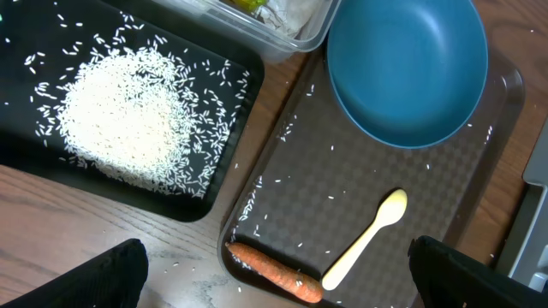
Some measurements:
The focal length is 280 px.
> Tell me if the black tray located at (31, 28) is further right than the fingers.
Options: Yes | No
No
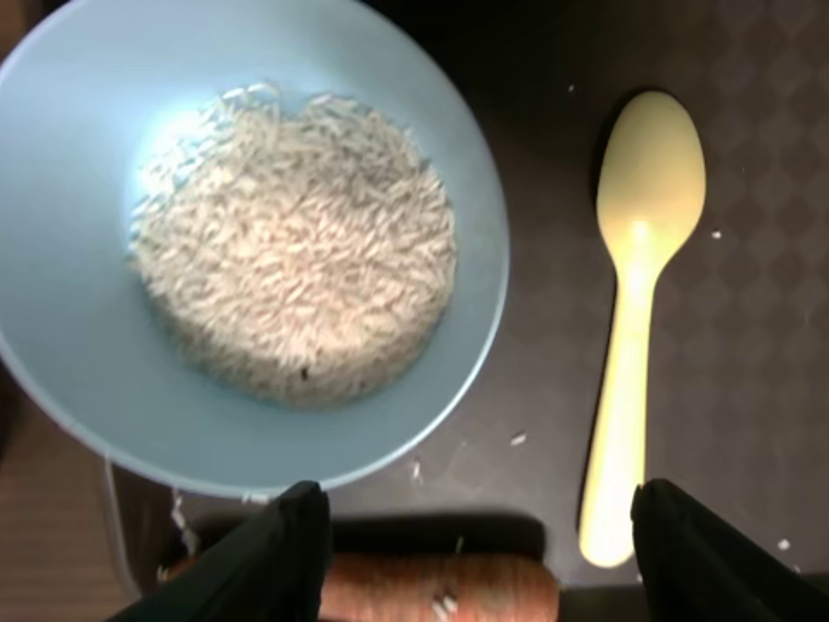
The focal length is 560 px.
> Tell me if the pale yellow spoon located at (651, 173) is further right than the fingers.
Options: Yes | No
Yes
